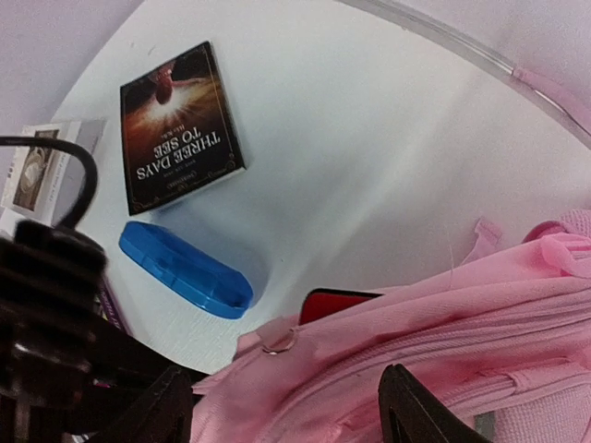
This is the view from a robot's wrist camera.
If air were blown at the dark book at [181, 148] from the photo's middle outward, which way would the dark book be pushed, right or left?
Left
Which way should the camera pan to push the dark book out of the frame as quickly as possible: left or right?
Right
